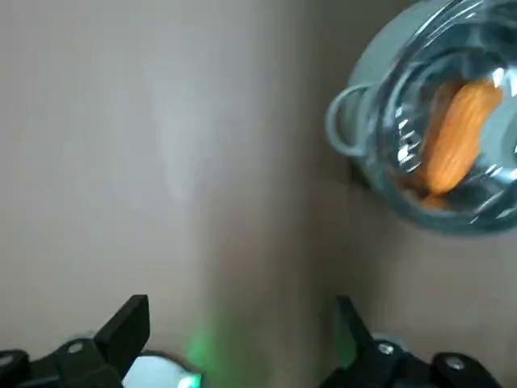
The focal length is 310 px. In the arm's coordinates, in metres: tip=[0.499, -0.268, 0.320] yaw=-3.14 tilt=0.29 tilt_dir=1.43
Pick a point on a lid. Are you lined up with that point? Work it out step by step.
Lid: pixel (464, 48)
Where the gripper would land: (267, 144)
Offset right in the image ≈ 0.221 m
Offset up in the image ≈ 0.123 m
Image right, in the arm's axes = (cos(yaw), sin(yaw)) = (cos(-3.14), sin(-3.14)) = (-1.000, -0.002)
Image up, in the arm's axes = (-sin(yaw), cos(yaw)) = (0.002, -1.000)
Move = offset right × image right + offset up × image up = 0.221 × (-1.000, -0.002) + 0.123 × (0.002, -1.000) = (-0.221, -0.123) m
Target = tip + move = (0.499, -0.268) + (-0.221, -0.123) = (0.278, -0.391) m
Distance to move = √((-0.221)² + (-0.123)²) = 0.253 m
Lined up (within 0.02 m)? 0.253 ≥ 0.02, so no
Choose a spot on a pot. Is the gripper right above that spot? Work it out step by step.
Pot: pixel (397, 101)
Where the gripper would land: (267, 144)
Offset right in the image ≈ 0.130 m
Offset up in the image ≈ 0.074 m
Image right, in the arm's axes = (cos(yaw), sin(yaw)) = (cos(-3.14), sin(-3.14)) = (-1.000, -0.002)
Image up, in the arm's axes = (-sin(yaw), cos(yaw)) = (0.002, -1.000)
Move = offset right × image right + offset up × image up = 0.130 × (-1.000, -0.002) + 0.074 × (0.002, -1.000) = (-0.130, -0.074) m
Target = tip + move = (0.499, -0.268) + (-0.130, -0.074) = (0.369, -0.342) m
Distance to move = √((-0.130)² + (-0.074)²) = 0.150 m
Lined up (within 0.02 m)? 0.150 ≥ 0.02, so no
